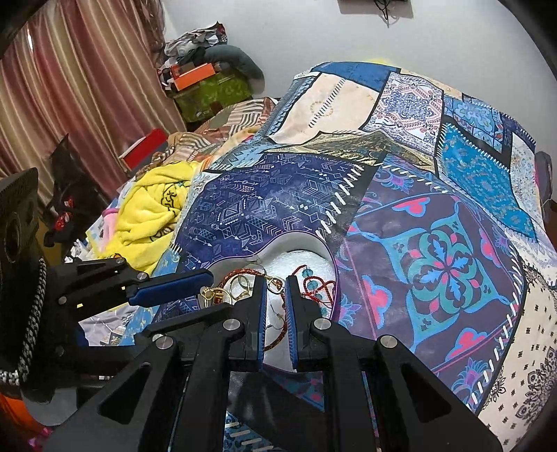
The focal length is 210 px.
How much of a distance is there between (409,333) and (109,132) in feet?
6.200

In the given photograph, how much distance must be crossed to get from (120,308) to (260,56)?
1.653 meters

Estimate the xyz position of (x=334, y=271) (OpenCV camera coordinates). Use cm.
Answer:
(4.1, 2.7, 13.4)

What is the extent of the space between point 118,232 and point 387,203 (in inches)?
20.88

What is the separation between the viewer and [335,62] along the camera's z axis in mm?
486

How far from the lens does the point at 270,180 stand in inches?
8.78

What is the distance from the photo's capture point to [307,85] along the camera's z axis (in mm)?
452

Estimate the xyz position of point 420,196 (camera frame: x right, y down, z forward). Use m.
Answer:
(0.136, -0.030, 0.162)

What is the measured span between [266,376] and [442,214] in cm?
19.7

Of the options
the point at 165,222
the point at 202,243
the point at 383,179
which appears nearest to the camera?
the point at 383,179

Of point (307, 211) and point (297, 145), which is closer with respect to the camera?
point (307, 211)

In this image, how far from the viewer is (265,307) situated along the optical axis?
0.305ft

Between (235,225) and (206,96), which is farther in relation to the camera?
(206,96)

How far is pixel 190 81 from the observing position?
109.6 centimetres

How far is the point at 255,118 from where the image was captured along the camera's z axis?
83.9 cm

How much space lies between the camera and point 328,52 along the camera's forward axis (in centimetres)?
94.2

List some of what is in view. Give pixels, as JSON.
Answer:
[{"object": "gold ring", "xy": [208, 296]}]

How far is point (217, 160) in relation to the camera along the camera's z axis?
36.4 cm
